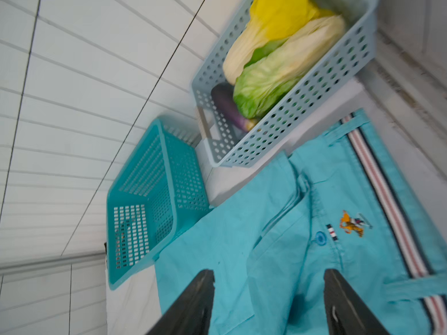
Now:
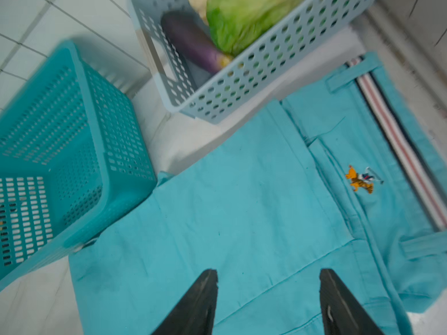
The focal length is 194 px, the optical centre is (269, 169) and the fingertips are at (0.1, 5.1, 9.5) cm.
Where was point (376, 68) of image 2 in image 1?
[364, 124]
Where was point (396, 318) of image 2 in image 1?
out of view
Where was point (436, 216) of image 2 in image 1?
[411, 264]
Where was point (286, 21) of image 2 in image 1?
[289, 95]
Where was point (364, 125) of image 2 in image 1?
[354, 175]
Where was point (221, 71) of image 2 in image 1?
[246, 134]
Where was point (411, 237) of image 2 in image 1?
[391, 281]
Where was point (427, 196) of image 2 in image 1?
[405, 244]
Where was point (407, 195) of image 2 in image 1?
[389, 241]
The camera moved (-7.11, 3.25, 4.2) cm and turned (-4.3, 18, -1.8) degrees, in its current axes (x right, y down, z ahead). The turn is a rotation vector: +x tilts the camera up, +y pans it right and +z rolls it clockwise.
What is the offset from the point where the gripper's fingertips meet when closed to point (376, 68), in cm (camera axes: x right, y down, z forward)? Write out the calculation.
In image 1: (364, 124)
Lens distortion: small
With the camera's turn undone = (364, 124) rotated by (4.3, -18, 1.8) degrees = (299, 115)
Parallax in x = 299 - 376 = -77 px
Pixels from centre = 299 - 269 = 30 px
Depth = (focal length × move right - pixels from centre × move ahead) / parallax = (194 × (-7.11) - 30 × 4.2) / (-77) = (-1379.34 - 126) / (-77) = -1505.34 / (-77) = 19.5 cm
Right of the camera ≈ 10.8 cm
Down from the camera ≈ -9.6 cm
From the fingertips = (right, down, depth) - fingertips = (10.8, -9.6, 19.5) - (0.1, 5.1, 9.5) = (10.7, -14.7, 10.0) cm
Would the fingertips close on that exact spot? no
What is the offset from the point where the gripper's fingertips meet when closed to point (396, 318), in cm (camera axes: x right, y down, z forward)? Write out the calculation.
In image 1: out of view, so can't triangulate
Depth by eye ≈ 15.8 cm
Right of the camera ≈ 10.4 cm
Down from the camera ≈ 11.4 cm
From the fingertips = (right, down, depth) - fingertips = (10.4, 11.4, 15.8) - (0.1, 5.1, 9.5) = (10.3, 6.3, 6.3) cm
Would the fingertips close on that exact spot? no
